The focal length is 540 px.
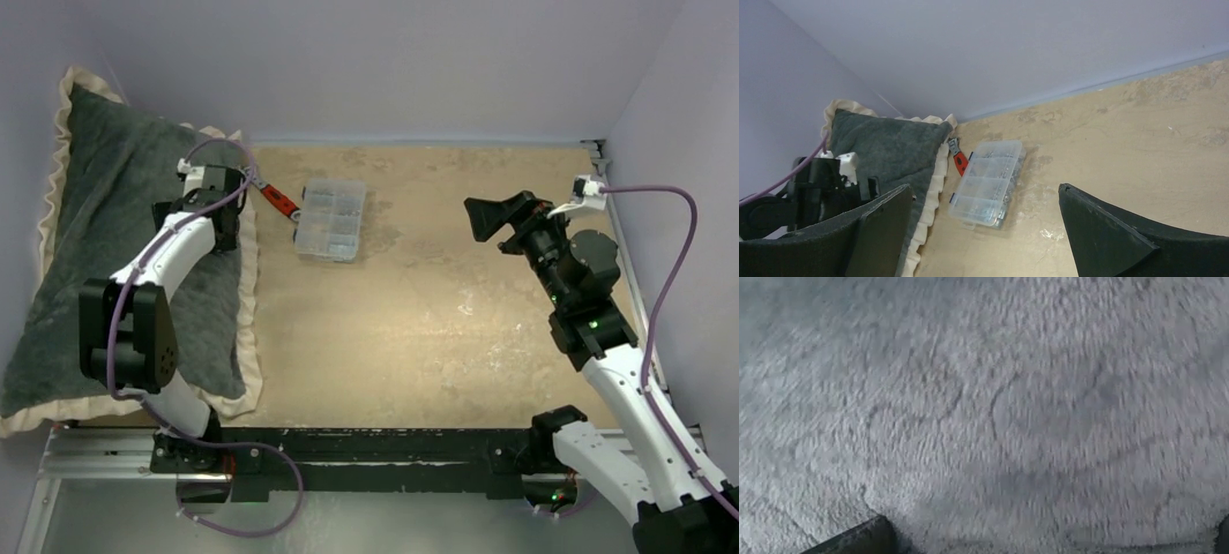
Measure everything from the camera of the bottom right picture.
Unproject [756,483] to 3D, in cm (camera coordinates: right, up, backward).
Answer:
(-5.8, -1.8, -15.4)

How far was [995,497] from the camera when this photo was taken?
0.142 m

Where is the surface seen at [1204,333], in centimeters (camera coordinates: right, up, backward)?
(5.4, 2.0, -12.6)

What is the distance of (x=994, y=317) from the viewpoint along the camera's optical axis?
0.439 ft

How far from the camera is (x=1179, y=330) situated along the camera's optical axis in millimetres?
127

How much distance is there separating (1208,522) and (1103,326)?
6.0cm

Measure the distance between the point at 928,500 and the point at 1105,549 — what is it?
0.049m

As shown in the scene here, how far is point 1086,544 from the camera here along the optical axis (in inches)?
5.64

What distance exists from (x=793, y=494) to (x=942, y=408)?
0.047m

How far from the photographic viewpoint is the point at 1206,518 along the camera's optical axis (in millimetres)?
137

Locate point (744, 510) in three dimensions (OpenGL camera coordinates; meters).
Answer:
(-0.061, -0.025, -0.156)

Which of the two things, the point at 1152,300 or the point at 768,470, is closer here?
the point at 1152,300

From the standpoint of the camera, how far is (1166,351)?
12.9 centimetres

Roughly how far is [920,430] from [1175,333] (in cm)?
6.8

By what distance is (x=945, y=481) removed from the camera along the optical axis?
0.469 ft

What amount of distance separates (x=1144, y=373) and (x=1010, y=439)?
0.123ft

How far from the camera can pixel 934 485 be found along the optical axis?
14.4cm

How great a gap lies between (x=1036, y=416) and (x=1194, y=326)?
45 millimetres

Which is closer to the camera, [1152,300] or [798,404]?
[1152,300]

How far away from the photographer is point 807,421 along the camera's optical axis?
0.148m
